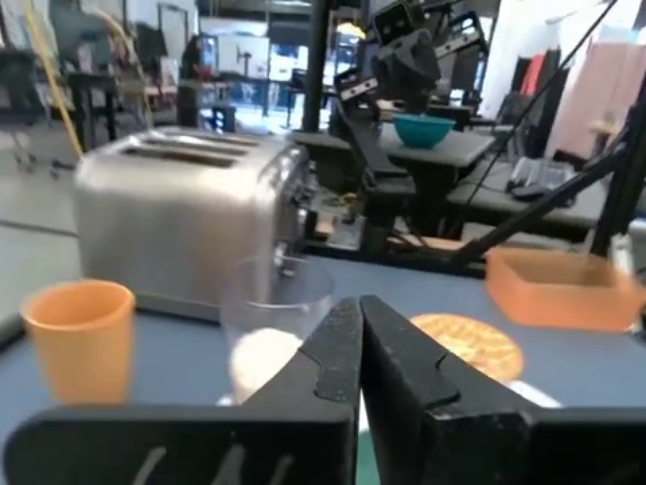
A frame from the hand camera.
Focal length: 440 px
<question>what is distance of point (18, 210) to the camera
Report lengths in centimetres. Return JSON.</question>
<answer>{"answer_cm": 334.3}</answer>
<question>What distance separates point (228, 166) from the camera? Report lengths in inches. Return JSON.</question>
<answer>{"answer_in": 19.8}</answer>
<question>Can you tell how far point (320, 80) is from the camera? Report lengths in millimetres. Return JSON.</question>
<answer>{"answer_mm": 1107}</answer>
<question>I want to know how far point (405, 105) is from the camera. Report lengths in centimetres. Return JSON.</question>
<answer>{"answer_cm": 58.2}</answer>
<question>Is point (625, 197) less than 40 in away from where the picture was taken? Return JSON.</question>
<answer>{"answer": true}</answer>
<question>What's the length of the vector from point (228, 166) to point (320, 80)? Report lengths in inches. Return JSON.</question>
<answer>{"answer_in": 27.2}</answer>
